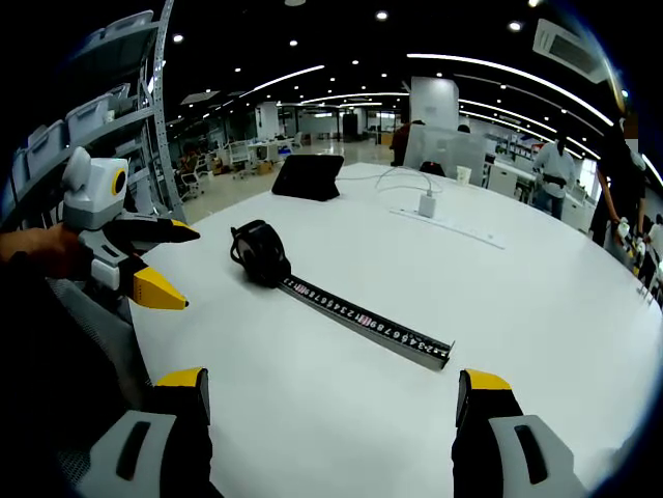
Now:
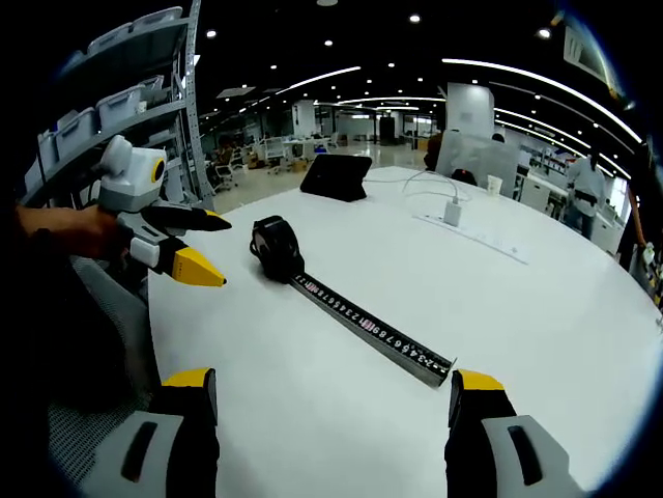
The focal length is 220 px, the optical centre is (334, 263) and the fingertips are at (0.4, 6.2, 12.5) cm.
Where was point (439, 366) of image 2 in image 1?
[439, 350]
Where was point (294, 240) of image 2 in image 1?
[279, 243]
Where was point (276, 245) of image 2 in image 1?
[261, 250]
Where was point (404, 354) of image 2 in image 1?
[404, 343]
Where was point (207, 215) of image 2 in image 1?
[174, 225]
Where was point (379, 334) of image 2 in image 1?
[377, 328]
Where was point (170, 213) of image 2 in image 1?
[137, 225]
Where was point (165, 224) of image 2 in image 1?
[132, 238]
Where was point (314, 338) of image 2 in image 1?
[307, 339]
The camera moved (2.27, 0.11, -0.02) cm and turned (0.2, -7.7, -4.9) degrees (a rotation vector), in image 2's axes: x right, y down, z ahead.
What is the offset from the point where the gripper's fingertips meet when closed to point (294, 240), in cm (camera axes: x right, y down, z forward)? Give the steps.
Same point in image 1: (279, 243)
Lens distortion: small
Without the rotation = (279, 243) rotated by (-0.2, 7.7, 4.9) degrees = (311, 241)
Disparity in x = 311 − 294 = 17 px
Pixels from centre = 311 − 334 = -23 px
Depth = (focal length × move right − pixels from centre × move ahead) ÷ disparity = (220 × 2.27 − (-23) × (-0.02)) ÷ 17 = (499.4 − 0.46) ÷ 17 = 498.94 ÷ 17 = 29.3 cm
Right of the camera = (x − centre x) × depth ÷ focal length = (294 − 334) × 29.3 ÷ 220 = -5.3 cm
Down from the camera = (y − centre y) × depth ÷ focal length = (240 − 263) × 29.3 ÷ 220 = -3.1 cm
From the fingertips = (right, down, depth) − fingertips = (-5.3, -3.1, 29.3) − (0.4, 6.2, 12.5) = (-5.7, -9.3, 16.8) cm
Between the fingers? no
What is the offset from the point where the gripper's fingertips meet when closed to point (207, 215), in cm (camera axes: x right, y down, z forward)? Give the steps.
Same point in image 1: (174, 225)
Lens distortion: too large to triangulate
Depth by eye ≈ 25.4 cm
Right of the camera ≈ -16.9 cm
Down from the camera ≈ -6.4 cm
From the fingertips = (right, down, depth) − fingertips = (-16.9, -6.4, 25.4) − (0.4, 6.2, 12.5) = (-17.3, -12.6, 12.9) cm
Between the fingers? no
